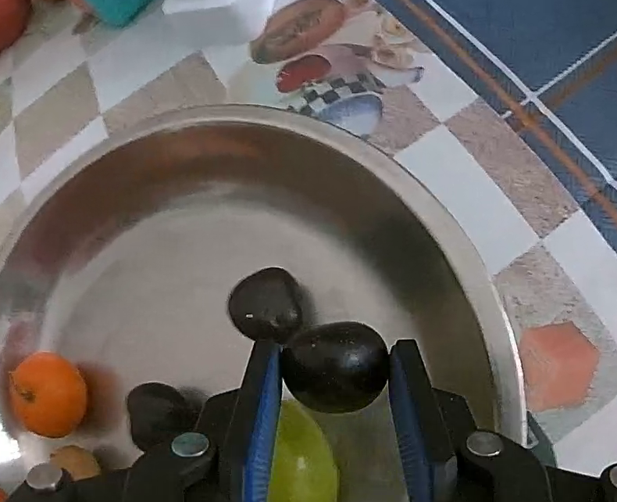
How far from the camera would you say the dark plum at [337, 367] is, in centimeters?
Approximately 11.2 centimeters

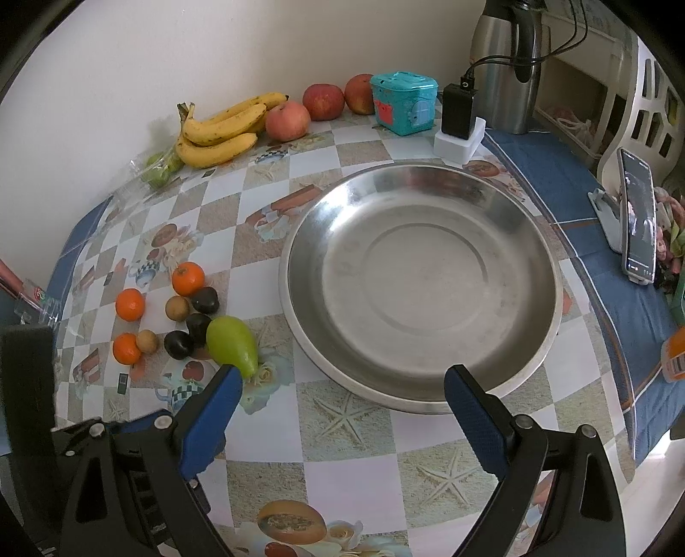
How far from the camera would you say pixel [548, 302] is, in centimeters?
Approximately 15.7 centimeters

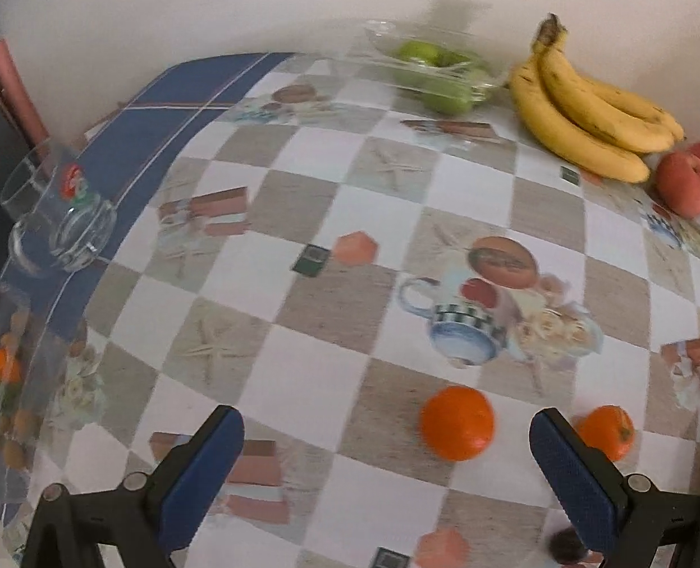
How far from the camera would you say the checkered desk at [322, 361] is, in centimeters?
Approximately 20.3 centimeters

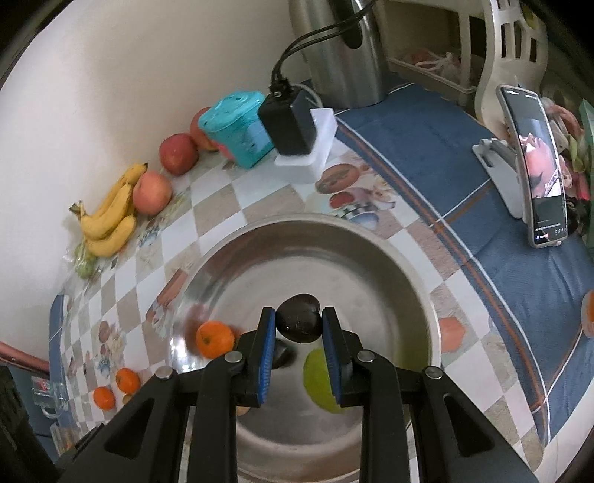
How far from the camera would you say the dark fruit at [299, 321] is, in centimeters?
Approximately 11.3 centimeters

